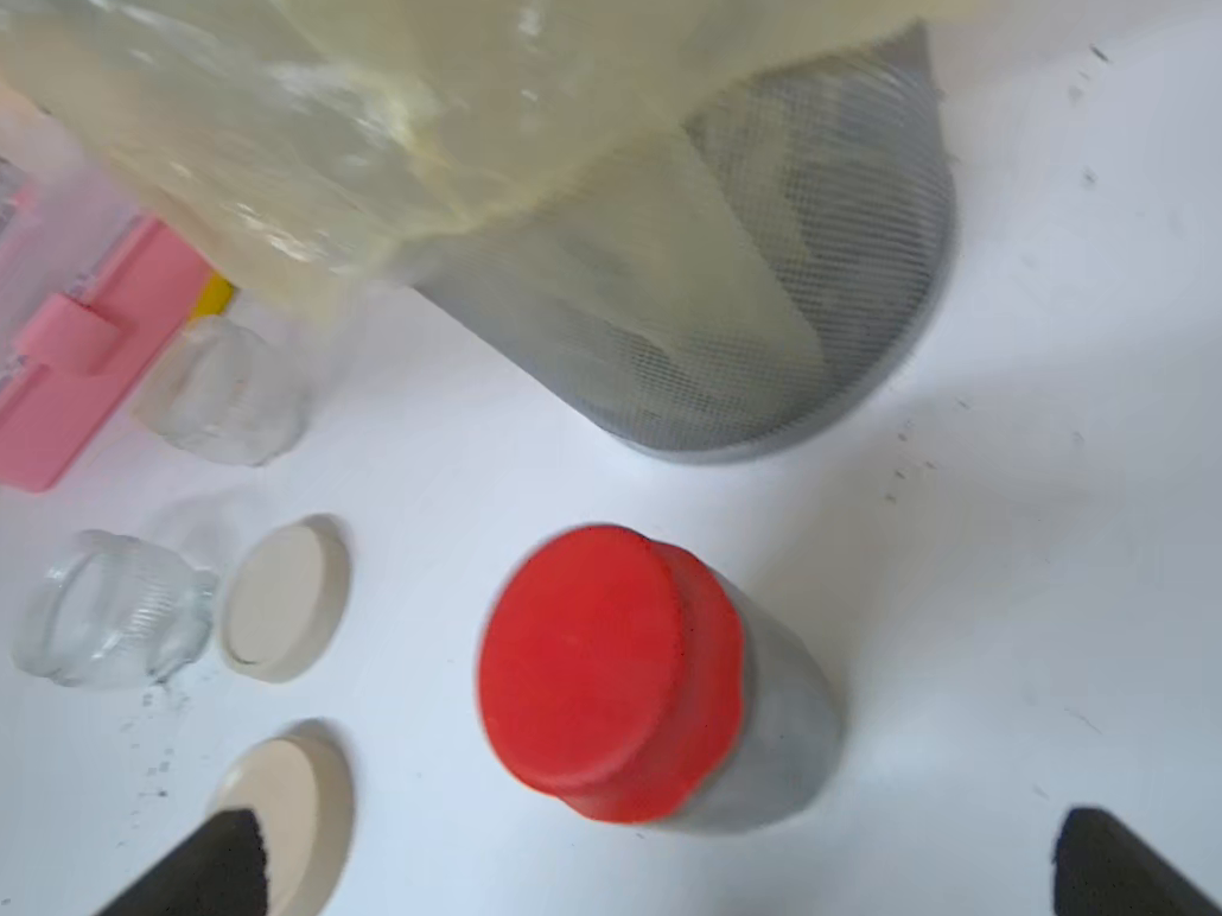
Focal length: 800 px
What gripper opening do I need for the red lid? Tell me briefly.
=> In reality, the red lid is 0.072m wide.
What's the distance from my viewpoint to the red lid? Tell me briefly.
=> From where the picture was taken, the red lid is about 0.203m away.
